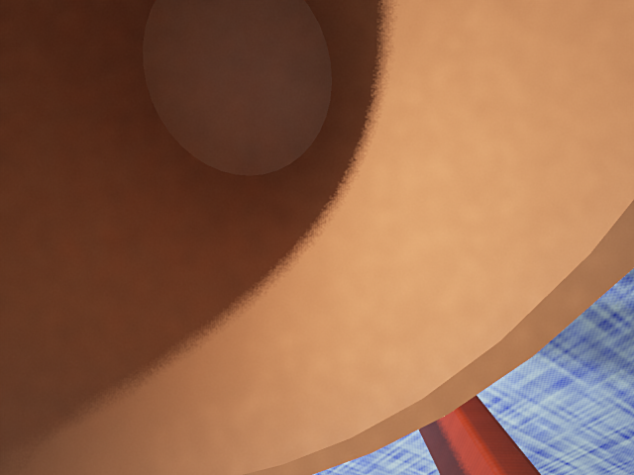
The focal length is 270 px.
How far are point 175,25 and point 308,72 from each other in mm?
39

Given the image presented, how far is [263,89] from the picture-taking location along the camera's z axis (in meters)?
0.083

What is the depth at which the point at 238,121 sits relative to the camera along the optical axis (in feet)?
0.285

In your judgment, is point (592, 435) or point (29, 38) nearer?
point (29, 38)

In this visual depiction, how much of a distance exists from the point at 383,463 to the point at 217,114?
0.229m

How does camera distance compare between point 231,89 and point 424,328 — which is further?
point 231,89

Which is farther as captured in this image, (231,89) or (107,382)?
(231,89)

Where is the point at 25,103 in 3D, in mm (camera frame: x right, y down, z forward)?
(-58, -26, 53)

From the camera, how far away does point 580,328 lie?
130mm

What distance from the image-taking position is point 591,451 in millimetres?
176

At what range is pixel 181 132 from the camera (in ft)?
0.290

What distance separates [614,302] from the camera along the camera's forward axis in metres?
0.123

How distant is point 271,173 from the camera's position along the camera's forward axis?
0.093 m

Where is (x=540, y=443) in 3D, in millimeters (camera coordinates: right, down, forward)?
(142, 131, 172)

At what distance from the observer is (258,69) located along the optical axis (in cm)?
8.1

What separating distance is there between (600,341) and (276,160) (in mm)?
177

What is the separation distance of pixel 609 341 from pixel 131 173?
21.4 cm
